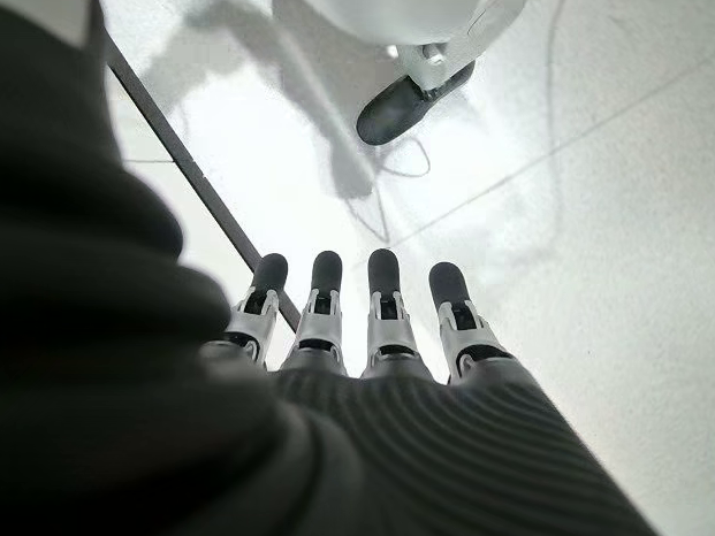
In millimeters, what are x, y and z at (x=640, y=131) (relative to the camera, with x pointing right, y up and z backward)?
(395, 191, -511)

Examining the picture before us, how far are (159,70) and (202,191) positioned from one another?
0.702ft

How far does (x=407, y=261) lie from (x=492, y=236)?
13.5 cm

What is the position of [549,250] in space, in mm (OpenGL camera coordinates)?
(295, 28, -558)

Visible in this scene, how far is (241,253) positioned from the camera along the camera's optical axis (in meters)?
0.536

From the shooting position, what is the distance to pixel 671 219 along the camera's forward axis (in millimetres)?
535

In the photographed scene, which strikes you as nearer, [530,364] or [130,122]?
[130,122]

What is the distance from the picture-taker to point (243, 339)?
99mm

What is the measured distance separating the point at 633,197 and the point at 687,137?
0.101 meters

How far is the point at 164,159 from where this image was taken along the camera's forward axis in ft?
1.485

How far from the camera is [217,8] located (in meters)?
0.511

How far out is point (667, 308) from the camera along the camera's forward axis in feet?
1.832

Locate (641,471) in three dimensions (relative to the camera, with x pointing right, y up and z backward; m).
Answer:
(0.483, -0.347, -0.615)

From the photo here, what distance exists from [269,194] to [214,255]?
17.4 cm

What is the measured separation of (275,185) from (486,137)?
0.336 metres

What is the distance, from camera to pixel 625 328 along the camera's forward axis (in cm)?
57.0

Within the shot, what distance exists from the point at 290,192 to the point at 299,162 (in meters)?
0.051

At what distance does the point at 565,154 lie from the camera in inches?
20.74

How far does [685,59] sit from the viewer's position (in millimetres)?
479

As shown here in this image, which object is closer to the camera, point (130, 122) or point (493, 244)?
point (130, 122)
